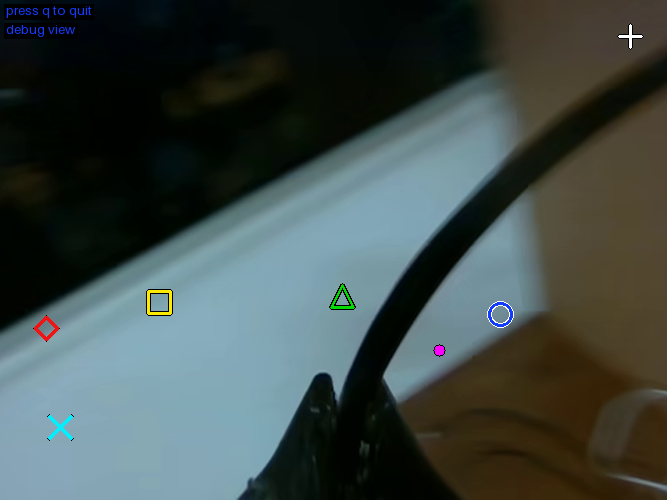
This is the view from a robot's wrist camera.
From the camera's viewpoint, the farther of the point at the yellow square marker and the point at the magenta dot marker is the point at the magenta dot marker.
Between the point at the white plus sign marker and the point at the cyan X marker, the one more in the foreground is the point at the white plus sign marker.
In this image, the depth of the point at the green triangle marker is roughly 21.9 inches.
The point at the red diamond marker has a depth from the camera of 16.8 inches.
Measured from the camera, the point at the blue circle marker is 28.3 inches away.
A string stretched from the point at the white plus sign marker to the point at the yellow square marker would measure 18.3 inches.
